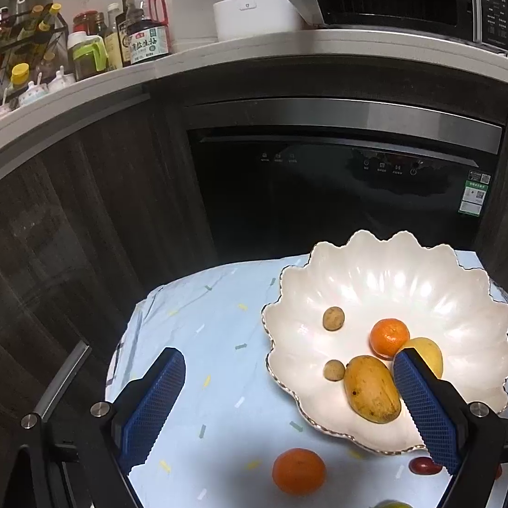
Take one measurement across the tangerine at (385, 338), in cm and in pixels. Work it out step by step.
True size ~ 4.5 cm
Edges: (372, 350), (404, 323)
Size in the image = sqrt((404 - 372)**2 + (350 - 323)**2) = 42 px
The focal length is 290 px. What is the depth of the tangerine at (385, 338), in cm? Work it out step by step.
Depth = focal length * true size / size in the image = 290 * 4.5 / 42 = 31.1 cm
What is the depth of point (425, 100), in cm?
34.2
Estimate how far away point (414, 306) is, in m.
0.35
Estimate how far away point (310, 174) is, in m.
0.50
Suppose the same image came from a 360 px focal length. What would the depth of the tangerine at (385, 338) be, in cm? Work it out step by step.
Depth = focal length * true size / size in the image = 360 * 4.5 / 42 = 38.6 cm
